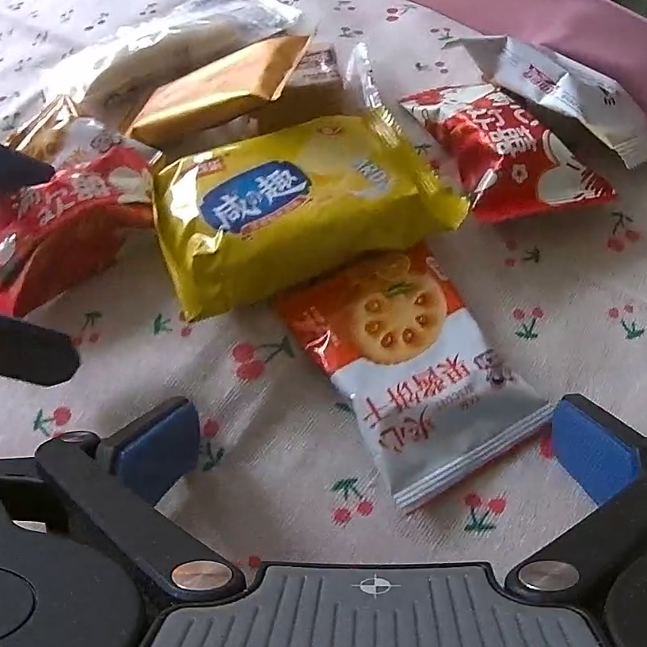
After turning the image a quarter turn counterclockwise, would the orange-and-white biscuit packet at pixel (407, 371) sit below or above the yellow packet at pixel (280, 212)?
above
If paper is unrolled rightward across the image from beyond both, which of the yellow packet at pixel (280, 212) or the orange-and-white biscuit packet at pixel (407, 371) vanishes under it second?
the orange-and-white biscuit packet
